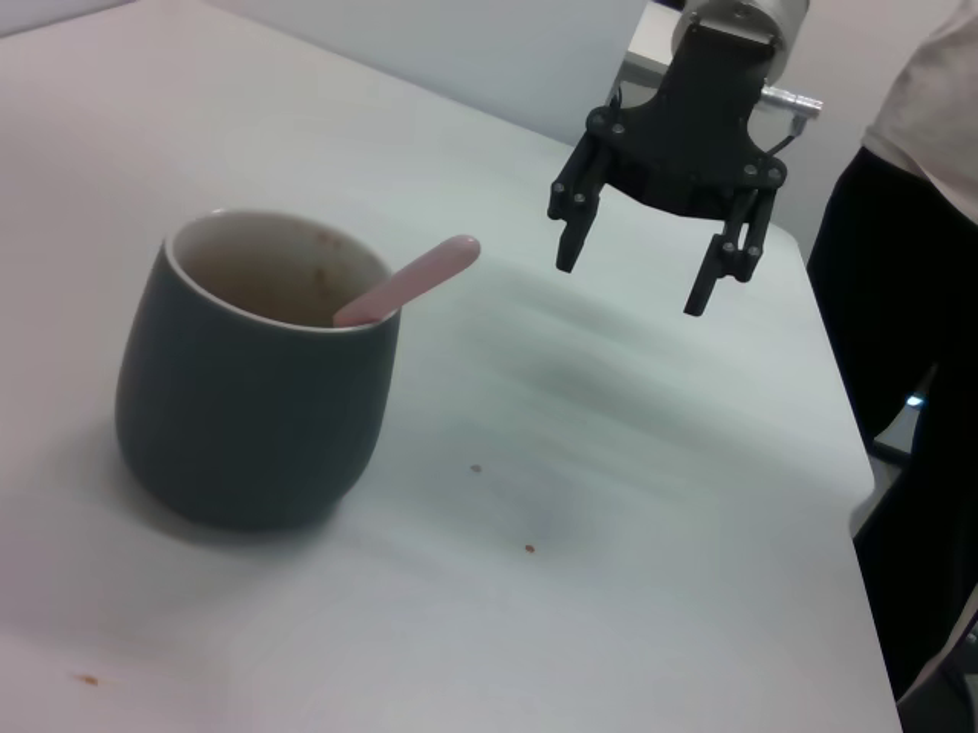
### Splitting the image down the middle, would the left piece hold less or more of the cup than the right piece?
more

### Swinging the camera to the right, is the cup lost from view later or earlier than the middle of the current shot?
earlier

